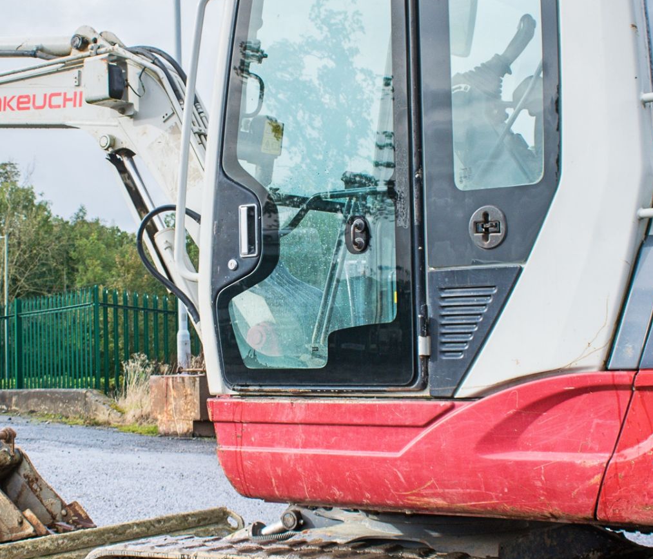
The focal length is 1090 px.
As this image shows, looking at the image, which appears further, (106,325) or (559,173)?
(106,325)

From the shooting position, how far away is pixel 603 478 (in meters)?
3.17

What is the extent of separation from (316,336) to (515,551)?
105 cm

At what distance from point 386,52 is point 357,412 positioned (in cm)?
123

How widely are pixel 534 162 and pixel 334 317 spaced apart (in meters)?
0.88

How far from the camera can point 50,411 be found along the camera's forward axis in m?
16.7

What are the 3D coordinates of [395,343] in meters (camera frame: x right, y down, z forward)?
(0.23, 0.21, 3.61)

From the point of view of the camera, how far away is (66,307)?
17.9 m

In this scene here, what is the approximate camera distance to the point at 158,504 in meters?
8.14

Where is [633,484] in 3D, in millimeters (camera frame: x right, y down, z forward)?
(873, 582, 3122)

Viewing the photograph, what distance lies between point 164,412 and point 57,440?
1.58 m

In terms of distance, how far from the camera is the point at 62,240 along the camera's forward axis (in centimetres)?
5940

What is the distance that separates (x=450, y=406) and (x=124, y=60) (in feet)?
8.49

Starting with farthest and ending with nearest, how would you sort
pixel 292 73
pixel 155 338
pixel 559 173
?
pixel 155 338 > pixel 292 73 > pixel 559 173

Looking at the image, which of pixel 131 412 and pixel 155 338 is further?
pixel 155 338

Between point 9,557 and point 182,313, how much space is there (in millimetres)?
11345

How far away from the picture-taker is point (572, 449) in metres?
3.23

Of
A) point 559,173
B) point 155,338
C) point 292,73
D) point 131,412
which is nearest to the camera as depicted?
point 559,173

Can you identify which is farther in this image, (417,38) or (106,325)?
(106,325)

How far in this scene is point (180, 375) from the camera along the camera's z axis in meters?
14.1

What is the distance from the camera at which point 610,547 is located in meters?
4.17

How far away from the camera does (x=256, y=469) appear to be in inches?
152

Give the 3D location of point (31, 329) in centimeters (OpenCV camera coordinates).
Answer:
(-517, 88, 1905)
